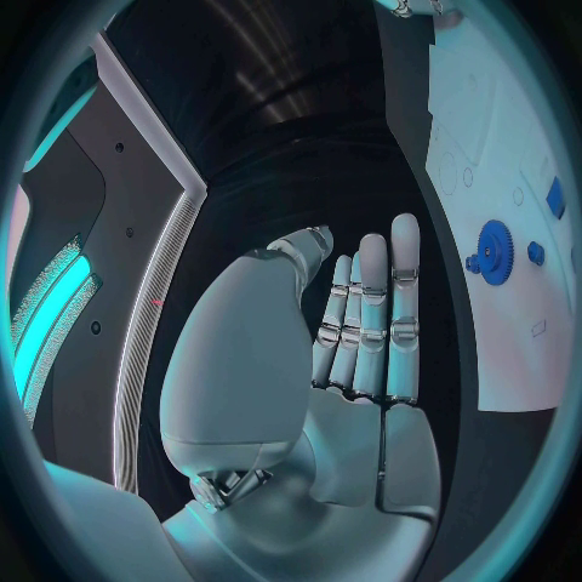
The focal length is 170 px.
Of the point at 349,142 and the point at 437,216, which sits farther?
the point at 349,142

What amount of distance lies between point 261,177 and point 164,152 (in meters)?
1.359

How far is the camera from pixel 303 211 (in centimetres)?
85.8

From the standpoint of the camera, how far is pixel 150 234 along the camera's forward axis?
3.980 ft

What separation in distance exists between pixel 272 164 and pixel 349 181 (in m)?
0.638

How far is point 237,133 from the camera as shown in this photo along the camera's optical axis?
117.3 centimetres

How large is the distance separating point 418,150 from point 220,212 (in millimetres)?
1352

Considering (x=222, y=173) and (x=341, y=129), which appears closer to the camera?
(x=341, y=129)

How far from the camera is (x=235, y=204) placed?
1.164 metres

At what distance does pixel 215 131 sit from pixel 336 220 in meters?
1.435

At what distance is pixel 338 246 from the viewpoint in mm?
719

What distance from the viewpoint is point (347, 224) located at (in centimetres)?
72.8

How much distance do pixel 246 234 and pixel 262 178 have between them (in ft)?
1.297

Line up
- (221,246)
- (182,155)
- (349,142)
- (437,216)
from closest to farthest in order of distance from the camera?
(437,216)
(349,142)
(221,246)
(182,155)

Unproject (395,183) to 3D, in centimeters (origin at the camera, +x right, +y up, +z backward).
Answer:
(51.1, 43.4, -66.2)

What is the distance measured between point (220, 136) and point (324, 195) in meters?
1.239

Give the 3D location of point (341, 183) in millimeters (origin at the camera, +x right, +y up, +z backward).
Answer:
(259, 470, -797)

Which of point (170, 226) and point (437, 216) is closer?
point (437, 216)

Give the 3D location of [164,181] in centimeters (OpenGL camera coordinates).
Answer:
(-138.1, 95.5, -129.7)

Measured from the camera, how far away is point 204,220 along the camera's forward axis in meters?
1.335

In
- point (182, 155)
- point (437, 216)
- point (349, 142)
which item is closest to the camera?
point (437, 216)

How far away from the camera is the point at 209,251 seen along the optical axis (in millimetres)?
1150

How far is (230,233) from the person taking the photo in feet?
3.565
